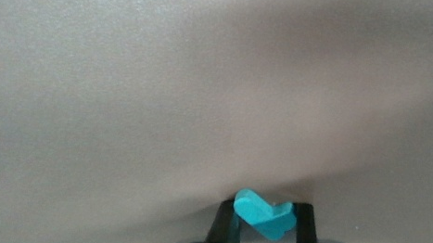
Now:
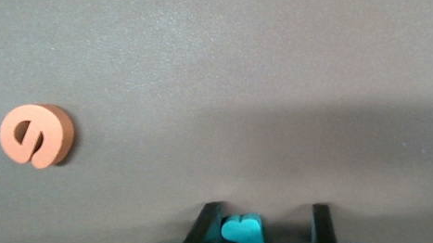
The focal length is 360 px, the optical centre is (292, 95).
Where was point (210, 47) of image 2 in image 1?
out of view
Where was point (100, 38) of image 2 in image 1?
out of view
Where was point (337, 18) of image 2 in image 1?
out of view
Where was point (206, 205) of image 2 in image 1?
on the gripper
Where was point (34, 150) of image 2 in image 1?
out of view
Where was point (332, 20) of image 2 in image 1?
out of view
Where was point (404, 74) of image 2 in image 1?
out of view
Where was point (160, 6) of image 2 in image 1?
out of view
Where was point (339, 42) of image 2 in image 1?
out of view
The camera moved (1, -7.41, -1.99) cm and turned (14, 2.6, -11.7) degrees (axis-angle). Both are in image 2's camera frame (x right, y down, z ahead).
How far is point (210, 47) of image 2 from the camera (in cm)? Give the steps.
Same point in image 1: out of view, so can't triangulate
Estimated depth ≈ 15.4 cm
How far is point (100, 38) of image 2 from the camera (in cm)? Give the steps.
Same point in image 1: out of view, so can't triangulate
Estimated depth ≈ 15.3 cm
